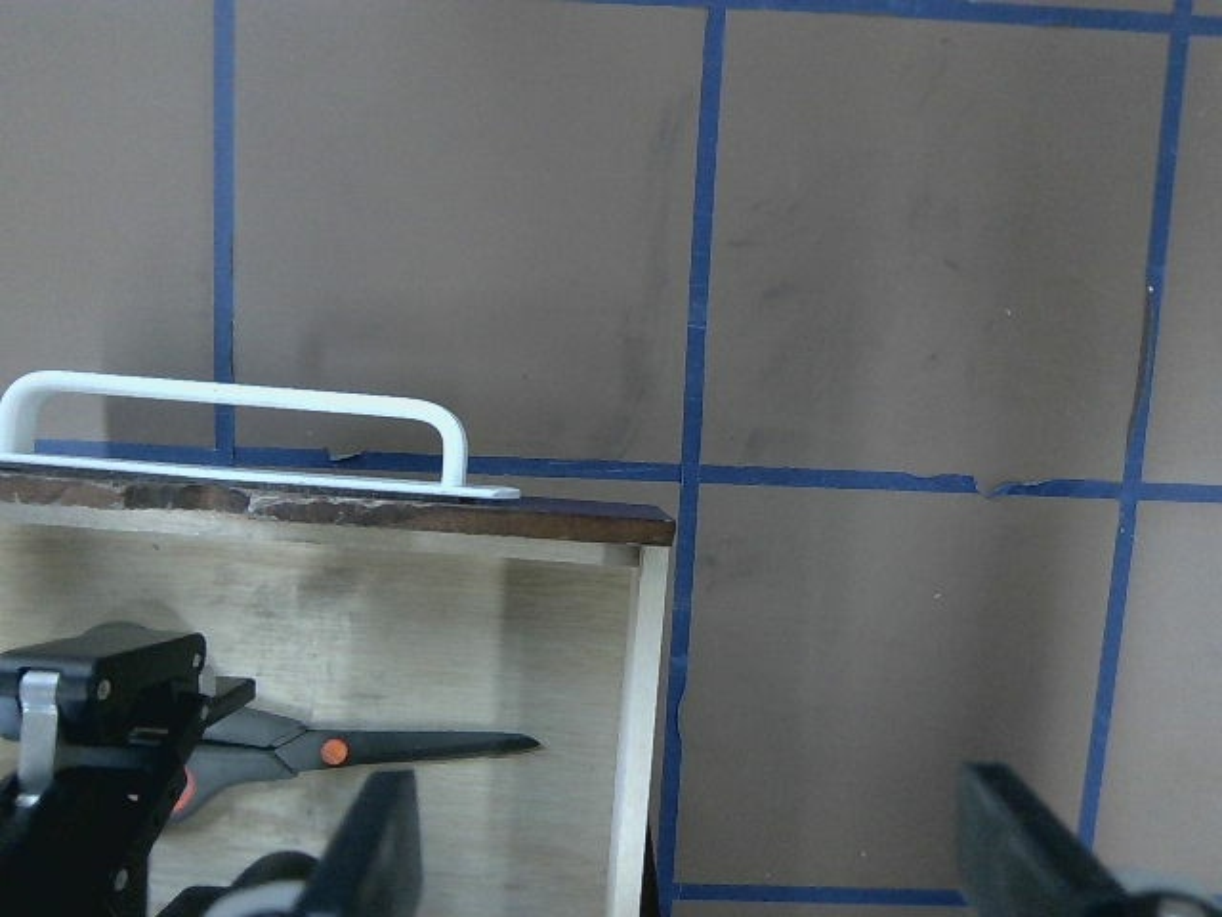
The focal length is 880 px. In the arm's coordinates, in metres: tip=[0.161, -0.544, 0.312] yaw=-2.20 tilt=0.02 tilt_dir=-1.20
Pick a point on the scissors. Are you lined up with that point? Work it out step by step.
Scissors: pixel (249, 746)
Spot straight below the gripper: (645, 593)
Error right in the image ≈ -0.157 m
Error up in the image ≈ -0.068 m
Image right, in the arm's axes = (cos(yaw), sin(yaw)) = (cos(-2.20), sin(-2.20)) = (-0.589, -0.808)
Image up, in the arm's axes = (-sin(yaw), cos(yaw)) = (0.808, -0.589)
Move = error right · image right + error up · image up = -0.157 · (-0.589, -0.808) + (-0.068) · (0.808, -0.589) = (0.038, 0.167) m
Target = tip + move = (0.161, -0.544) + (0.038, 0.167) = (0.199, -0.377) m
Distance to move = √(0.038² + 0.167²) = 0.171 m
Lined up (within 0.02 m)? 0.171 ≥ 0.02, so no
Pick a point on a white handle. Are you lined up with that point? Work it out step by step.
White handle: pixel (31, 390)
Spot straight below the gripper: (645, 593)
Error right in the image ≈ -0.217 m
Error up in the image ≈ 0.076 m
Image right, in the arm's axes = (cos(yaw), sin(yaw)) = (cos(-2.20), sin(-2.20)) = (-0.589, -0.808)
Image up, in the arm's axes = (-sin(yaw), cos(yaw)) = (0.808, -0.589)
Move = error right · image right + error up · image up = -0.217 · (-0.589, -0.808) + 0.076 · (0.808, -0.589) = (0.189, 0.131) m
Target = tip + move = (0.161, -0.544) + (0.189, 0.131) = (0.350, -0.413) m
Distance to move = √(0.189² + 0.131²) = 0.230 m
Lined up (within 0.02 m)? 0.230 ≥ 0.02, so no
